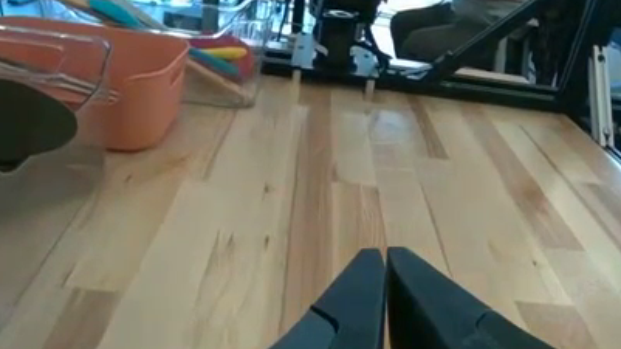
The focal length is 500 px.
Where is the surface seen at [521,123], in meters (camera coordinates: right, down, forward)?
(0.295, -0.071, 0.685)

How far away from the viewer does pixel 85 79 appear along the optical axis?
1.432 feet

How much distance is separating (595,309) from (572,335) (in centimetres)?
4.3

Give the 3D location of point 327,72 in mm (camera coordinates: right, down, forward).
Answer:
(26, -146, 720)

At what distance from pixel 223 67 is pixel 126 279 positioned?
349mm

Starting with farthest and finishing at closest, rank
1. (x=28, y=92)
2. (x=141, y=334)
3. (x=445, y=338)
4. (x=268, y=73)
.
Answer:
(x=268, y=73), (x=141, y=334), (x=28, y=92), (x=445, y=338)

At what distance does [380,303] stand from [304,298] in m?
0.263

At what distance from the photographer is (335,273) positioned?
1.168ft

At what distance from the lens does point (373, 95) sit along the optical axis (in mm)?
709

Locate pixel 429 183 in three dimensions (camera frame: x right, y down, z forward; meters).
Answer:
(0.119, 0.009, 0.493)

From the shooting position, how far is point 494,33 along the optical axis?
698 millimetres

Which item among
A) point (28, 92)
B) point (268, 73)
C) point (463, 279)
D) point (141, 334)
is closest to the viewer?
point (28, 92)

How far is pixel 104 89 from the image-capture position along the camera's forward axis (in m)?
0.434

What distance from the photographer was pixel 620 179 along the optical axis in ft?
1.836

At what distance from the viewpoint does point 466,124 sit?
652mm

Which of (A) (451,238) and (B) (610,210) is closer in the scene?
(A) (451,238)

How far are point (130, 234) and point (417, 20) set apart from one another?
2178 mm

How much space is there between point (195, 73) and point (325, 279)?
344 millimetres

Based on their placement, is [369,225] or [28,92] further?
[369,225]

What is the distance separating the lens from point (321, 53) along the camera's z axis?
0.736 metres

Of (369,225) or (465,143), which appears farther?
(465,143)

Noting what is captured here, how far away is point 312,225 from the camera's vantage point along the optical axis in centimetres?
40.7

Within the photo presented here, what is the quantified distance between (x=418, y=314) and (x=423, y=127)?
0.567 meters
